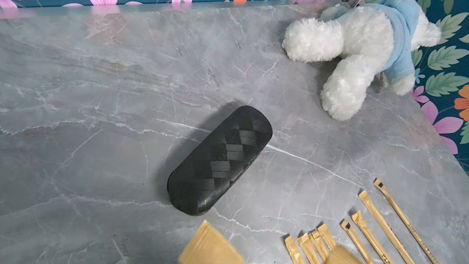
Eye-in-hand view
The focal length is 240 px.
Q1. What's the end-to-end length of the black case located at column 202, row 177?
A: 6.0 centimetres
B: 25.1 centimetres
C: 15.6 centimetres
D: 9.6 centimetres
A1. C

Q2. How wide must the gripper open to fit around the black case located at column 202, row 177?
A: 5.7 centimetres
B: 12.0 centimetres
A2. A

Q3. How far from the camera would you say the black case located at column 202, row 177 is?
A: 25.6 centimetres
B: 37.2 centimetres
A3. A

